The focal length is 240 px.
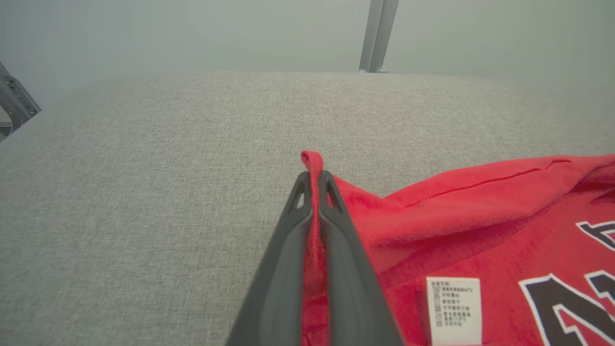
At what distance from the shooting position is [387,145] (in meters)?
0.217

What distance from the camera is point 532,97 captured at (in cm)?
31.0

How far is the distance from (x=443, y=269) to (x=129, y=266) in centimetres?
19.1

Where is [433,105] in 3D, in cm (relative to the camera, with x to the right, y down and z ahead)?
(14.9, -6.9, 27.4)

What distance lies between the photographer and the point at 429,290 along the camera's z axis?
118 millimetres

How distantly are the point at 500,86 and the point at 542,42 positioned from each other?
551 mm

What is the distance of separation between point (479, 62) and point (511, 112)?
546 mm

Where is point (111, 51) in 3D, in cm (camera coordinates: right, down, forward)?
(-51.2, -29.3, 58.0)

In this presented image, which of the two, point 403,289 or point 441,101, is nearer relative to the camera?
point 403,289

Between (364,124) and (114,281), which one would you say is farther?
(364,124)

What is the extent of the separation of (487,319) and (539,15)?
85.7 centimetres

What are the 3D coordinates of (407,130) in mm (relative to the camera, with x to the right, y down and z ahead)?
(101, -34, 234)

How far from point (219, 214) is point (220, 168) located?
0.044 m

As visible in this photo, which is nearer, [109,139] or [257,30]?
[109,139]

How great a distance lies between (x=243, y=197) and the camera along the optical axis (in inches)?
6.78

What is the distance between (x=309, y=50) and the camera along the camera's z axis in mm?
617

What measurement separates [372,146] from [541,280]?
14.7cm

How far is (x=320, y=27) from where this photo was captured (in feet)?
1.906

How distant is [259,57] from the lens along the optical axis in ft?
2.038

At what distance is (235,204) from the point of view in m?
0.168

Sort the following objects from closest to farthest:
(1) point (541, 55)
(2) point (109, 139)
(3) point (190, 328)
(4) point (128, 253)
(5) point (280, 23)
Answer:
1. (3) point (190, 328)
2. (4) point (128, 253)
3. (2) point (109, 139)
4. (5) point (280, 23)
5. (1) point (541, 55)

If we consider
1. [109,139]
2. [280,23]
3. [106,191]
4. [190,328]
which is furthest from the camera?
[280,23]

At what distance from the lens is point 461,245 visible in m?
0.148
